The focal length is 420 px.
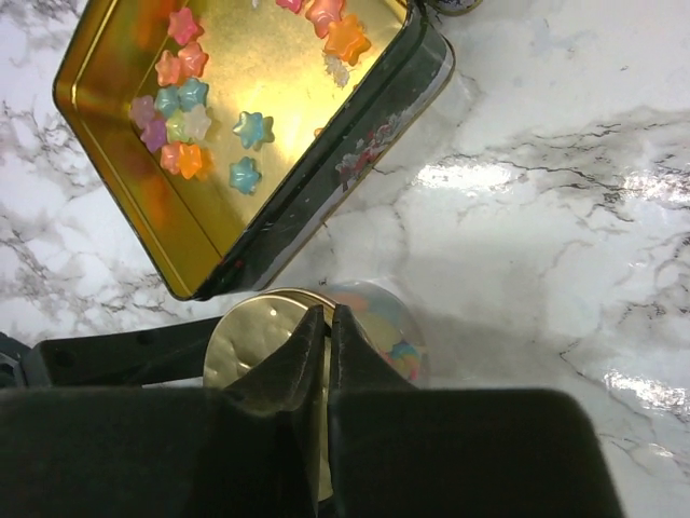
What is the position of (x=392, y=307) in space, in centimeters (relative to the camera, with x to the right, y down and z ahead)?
(2.1, 2.2, 20.2)

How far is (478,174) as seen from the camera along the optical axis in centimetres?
18.9

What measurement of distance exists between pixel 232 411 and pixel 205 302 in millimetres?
250

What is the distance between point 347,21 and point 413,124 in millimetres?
62

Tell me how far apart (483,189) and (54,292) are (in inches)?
14.41

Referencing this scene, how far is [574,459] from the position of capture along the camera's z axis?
0.031m

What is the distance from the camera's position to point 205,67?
0.259 metres

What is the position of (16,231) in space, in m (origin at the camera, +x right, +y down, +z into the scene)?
(-0.309, -0.028, 0.391)

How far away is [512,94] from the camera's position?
7.11 inches

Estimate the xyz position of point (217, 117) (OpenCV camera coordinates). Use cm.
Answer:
(-8.0, -8.8, 25.6)

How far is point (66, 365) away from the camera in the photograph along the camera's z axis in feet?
0.543

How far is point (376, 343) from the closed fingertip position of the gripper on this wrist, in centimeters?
3.3

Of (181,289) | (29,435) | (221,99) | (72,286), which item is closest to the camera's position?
(29,435)

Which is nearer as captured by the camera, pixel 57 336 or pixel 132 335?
pixel 132 335

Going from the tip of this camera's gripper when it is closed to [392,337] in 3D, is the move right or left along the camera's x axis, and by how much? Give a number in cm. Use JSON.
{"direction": "right", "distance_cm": 2.6}

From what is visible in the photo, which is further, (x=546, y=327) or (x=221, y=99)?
(x=221, y=99)

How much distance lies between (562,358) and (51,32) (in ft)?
1.455

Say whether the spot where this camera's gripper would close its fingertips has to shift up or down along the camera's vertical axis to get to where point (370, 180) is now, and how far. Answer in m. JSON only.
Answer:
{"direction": "up", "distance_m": 0.060}

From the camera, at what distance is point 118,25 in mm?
250

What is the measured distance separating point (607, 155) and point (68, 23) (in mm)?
399

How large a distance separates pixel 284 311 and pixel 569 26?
6.36 inches

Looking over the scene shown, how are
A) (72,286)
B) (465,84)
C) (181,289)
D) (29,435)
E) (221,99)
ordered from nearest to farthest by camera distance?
(29,435) < (465,84) < (181,289) < (221,99) < (72,286)

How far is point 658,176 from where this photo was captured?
0.157m

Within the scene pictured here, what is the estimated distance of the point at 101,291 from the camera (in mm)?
330

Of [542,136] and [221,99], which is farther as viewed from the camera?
[221,99]

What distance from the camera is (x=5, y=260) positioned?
403 millimetres

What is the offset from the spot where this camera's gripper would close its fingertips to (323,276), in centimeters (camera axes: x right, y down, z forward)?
(-0.7, -1.1, 8.1)
